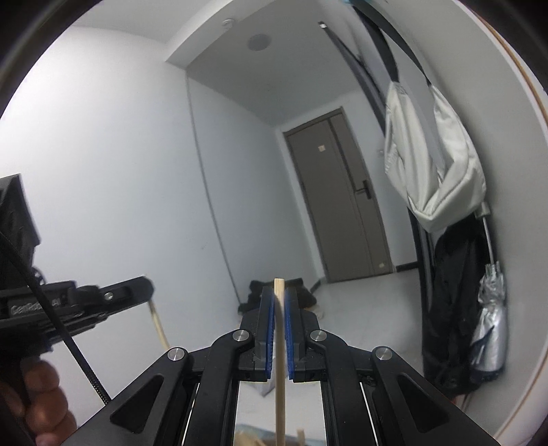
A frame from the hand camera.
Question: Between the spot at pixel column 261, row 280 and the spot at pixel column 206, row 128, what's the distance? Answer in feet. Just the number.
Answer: 4.3

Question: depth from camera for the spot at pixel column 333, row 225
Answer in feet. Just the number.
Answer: 8.1

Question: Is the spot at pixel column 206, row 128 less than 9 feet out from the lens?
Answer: Yep

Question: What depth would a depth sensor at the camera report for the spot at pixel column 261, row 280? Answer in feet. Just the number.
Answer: 5.5

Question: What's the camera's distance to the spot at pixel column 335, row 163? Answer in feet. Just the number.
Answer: 7.5

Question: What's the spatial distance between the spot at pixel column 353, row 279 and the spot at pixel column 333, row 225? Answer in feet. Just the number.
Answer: 2.3

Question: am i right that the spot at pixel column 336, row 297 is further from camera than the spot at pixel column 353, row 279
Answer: Nope

